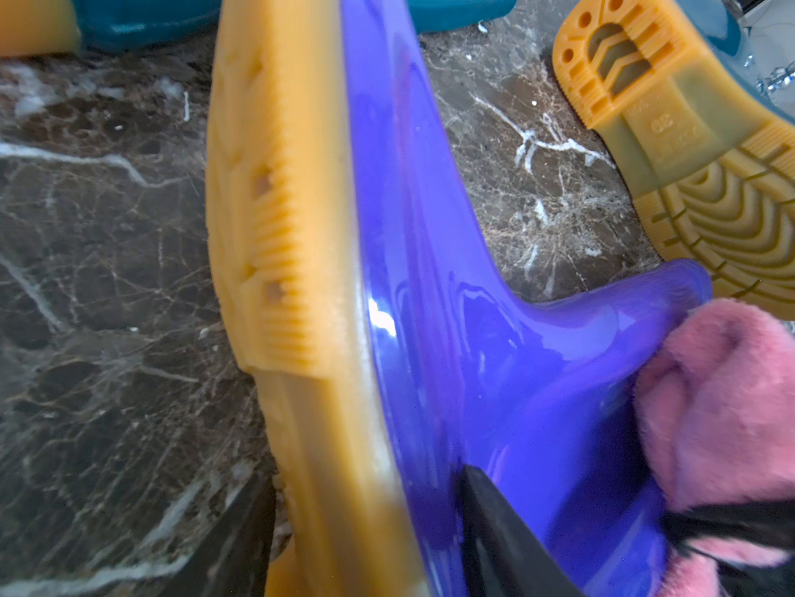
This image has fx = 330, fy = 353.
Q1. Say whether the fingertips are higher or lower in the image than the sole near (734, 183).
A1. Lower.

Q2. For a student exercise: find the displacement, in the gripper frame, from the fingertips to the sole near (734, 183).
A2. Right: 22.0 centimeters, then up: 5.6 centimeters, then forward: 14.2 centimeters.

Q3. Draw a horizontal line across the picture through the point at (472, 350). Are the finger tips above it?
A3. No.

